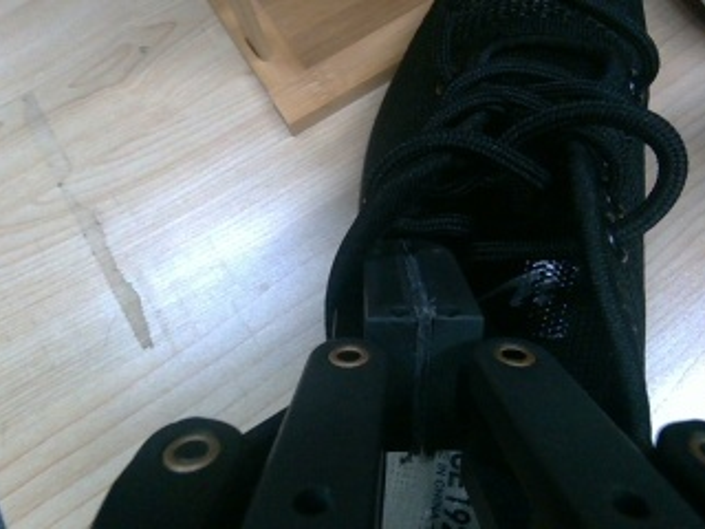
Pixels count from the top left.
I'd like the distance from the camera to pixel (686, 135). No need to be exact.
Somewhere near 200 millimeters.

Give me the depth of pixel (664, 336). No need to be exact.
181 millimeters.

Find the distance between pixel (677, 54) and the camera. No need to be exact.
210 millimeters.

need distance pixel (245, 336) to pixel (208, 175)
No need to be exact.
77 millimeters

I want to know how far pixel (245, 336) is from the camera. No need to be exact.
Somewhere near 198 millimeters.

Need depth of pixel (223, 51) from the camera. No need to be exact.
Close to 237 millimeters.

